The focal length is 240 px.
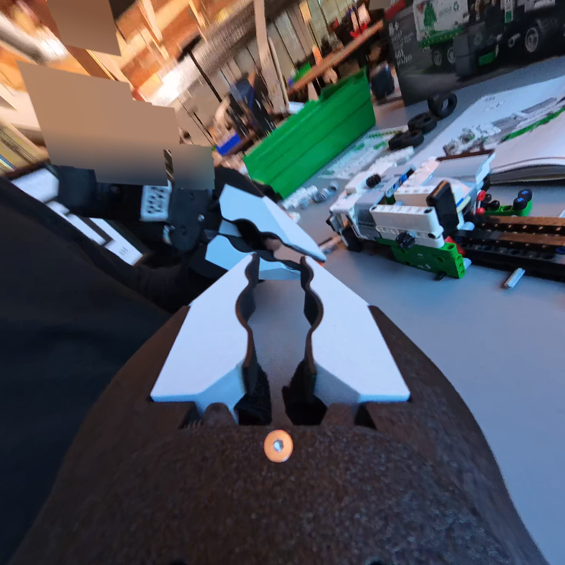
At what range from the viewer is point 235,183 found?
7.33 inches

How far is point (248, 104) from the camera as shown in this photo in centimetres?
126.2

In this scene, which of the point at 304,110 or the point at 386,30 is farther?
the point at 304,110

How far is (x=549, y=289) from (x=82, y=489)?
0.758 ft

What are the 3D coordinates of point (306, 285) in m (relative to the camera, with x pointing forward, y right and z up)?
(0.107, 0.011, -0.001)

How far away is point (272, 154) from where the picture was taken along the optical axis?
19.37 inches

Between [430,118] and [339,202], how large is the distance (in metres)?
0.274

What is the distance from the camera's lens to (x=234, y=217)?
0.186m

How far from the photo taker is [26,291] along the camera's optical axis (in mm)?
185

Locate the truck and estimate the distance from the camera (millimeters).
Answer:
[406,220], 178 millimeters

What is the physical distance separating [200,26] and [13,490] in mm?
7234

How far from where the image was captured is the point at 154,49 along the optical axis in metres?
4.867

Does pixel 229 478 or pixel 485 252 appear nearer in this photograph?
pixel 229 478

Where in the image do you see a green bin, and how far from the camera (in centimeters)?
[311, 144], 50.5 centimeters

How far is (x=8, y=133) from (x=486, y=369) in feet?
15.560

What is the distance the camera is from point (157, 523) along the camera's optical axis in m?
0.040

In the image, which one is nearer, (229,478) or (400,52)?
(229,478)

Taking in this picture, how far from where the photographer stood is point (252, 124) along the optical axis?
4.645 feet

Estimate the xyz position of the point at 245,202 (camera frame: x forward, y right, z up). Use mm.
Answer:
(181, -28, 61)
